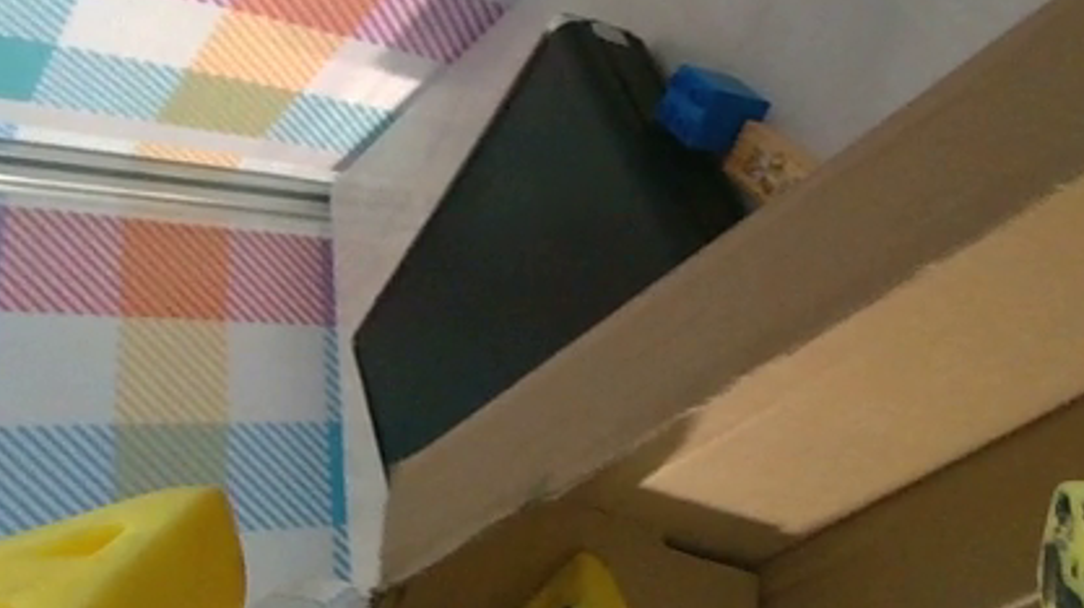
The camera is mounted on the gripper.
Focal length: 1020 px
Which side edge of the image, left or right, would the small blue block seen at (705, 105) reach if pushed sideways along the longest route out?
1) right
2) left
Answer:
2
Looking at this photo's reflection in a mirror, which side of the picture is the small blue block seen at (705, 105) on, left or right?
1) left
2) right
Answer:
1
